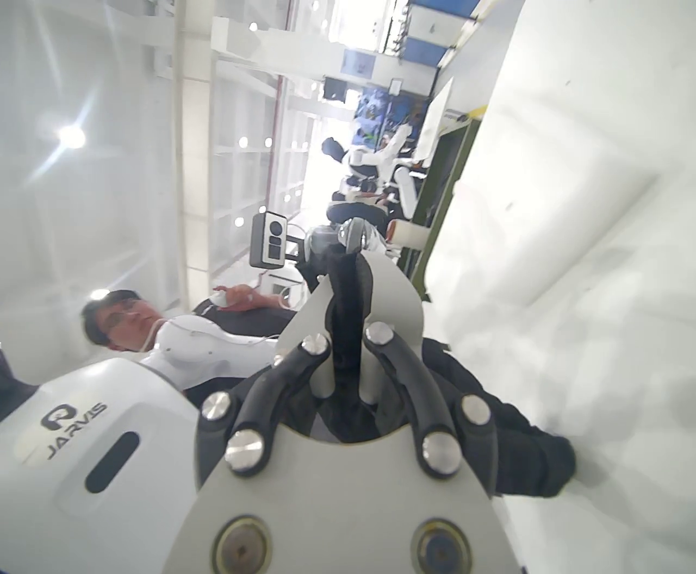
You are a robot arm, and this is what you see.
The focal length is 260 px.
[request] Is the spot at pixel (124, 86) farther from the camera than the spot at pixel (603, 347), or is it the other way around? Tell me briefly.
[reply] The spot at pixel (124, 86).
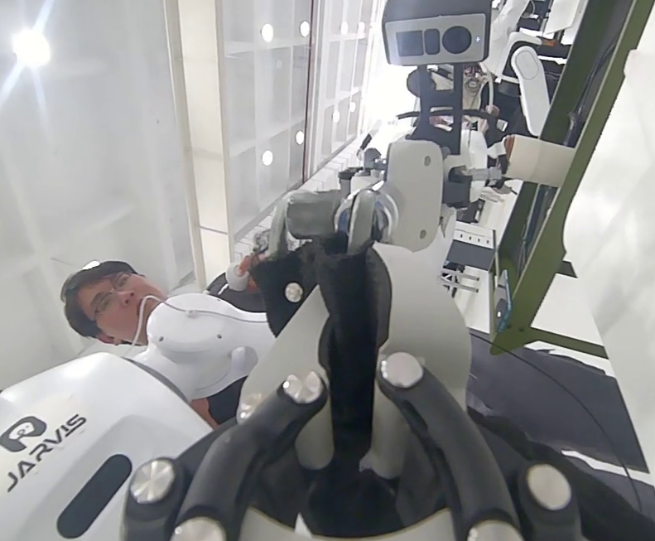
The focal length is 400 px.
[request] Is the spot at pixel (127, 247) farther from the camera than the spot at pixel (178, 271), or is it the other way around? Tell me briefly.
[reply] The spot at pixel (178, 271).
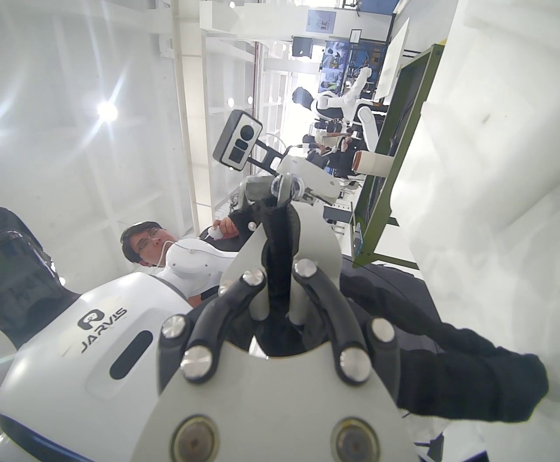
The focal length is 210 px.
[request] Is the spot at pixel (84, 122) farther from the camera than the spot at pixel (505, 132), or is it the other way around? Tell me briefly.
[reply] The spot at pixel (84, 122).
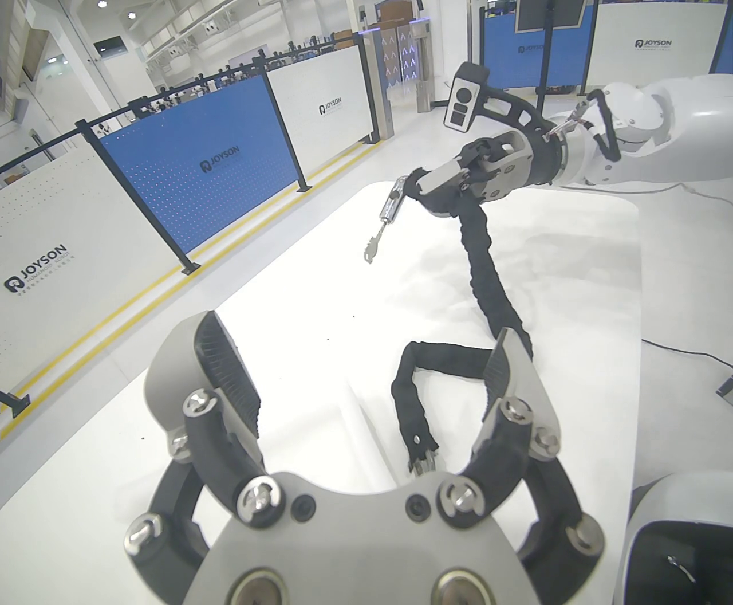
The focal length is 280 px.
[request] Is the spot at pixel (524, 468) farther from the camera than the spot at pixel (559, 70), or is it the other way around? Tell me briefly.
[reply] The spot at pixel (559, 70).
